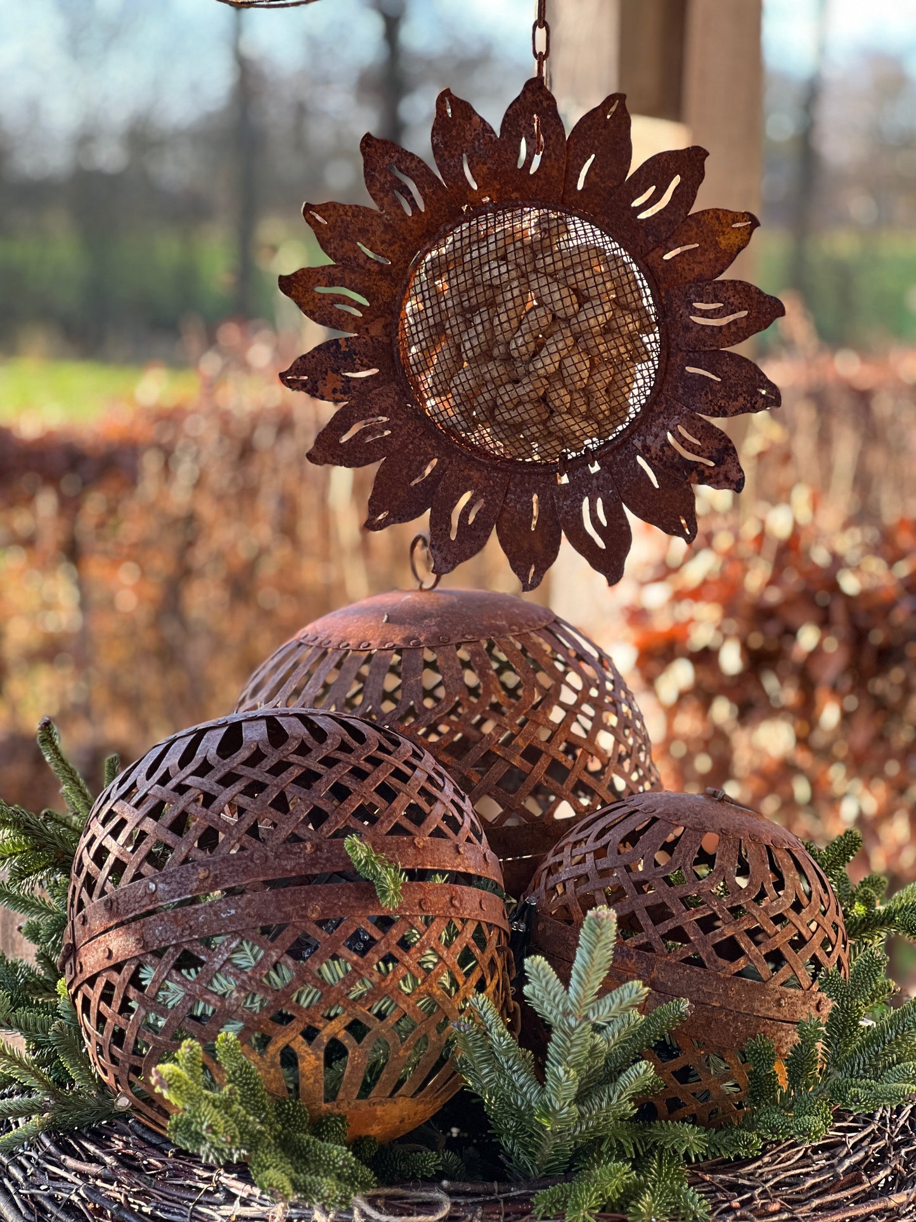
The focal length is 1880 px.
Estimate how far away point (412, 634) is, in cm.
114.8
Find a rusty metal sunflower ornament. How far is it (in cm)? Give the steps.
Location: (534, 335)
Endpoints: (378, 139), (681, 535)
Apparent size = √((681 − 378)² + (535 − 139)²) = 499 px
Real size ≈ 30.4 cm
Distance from the camera = focal length × real size ÷ apparent size = 1880 × 30.4 ÷ 499 = 114.5 cm
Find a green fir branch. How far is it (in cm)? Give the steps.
Location: (376, 870)
Endpoints: (348, 836), (399, 902)
Apparent size = √((399 − 348)² + (902 − 836)²) = 83 px
Real size ≈ 4.3 cm
Distance from the camera = focal length × real size ÷ apparent size = 1880 × 4.3 ÷ 83 = 97.4 cm
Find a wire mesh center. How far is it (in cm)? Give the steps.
Location: (530, 334)
Endpoints: (413, 278), (650, 392)
Apparent size = √((650 − 413)² + (392 − 278)²) = 263 px
Real size ≈ 16.0 cm
Distance from the camera = focal length × real size ÷ apparent size = 1880 × 16.0 ÷ 263 = 114.4 cm
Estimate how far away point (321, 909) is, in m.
0.972
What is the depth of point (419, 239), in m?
1.146
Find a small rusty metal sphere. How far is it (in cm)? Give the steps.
Location: (283, 914)
Endpoints: (75, 870), (507, 966)
Apparent size = √((507 − 75)² + (966 − 870)²) = 443 px
Real size ≈ 23.3 cm
Distance from the camera = focal length × real size ÷ apparent size = 1880 × 23.3 ÷ 443 = 98.9 cm
